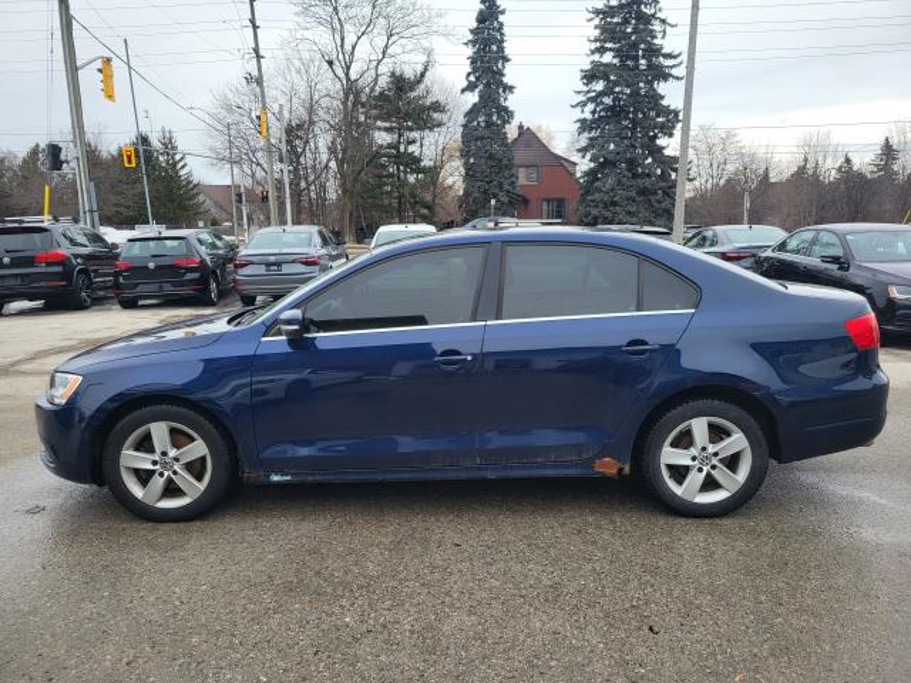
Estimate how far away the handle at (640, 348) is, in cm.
324.0
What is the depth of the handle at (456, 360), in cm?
323.0
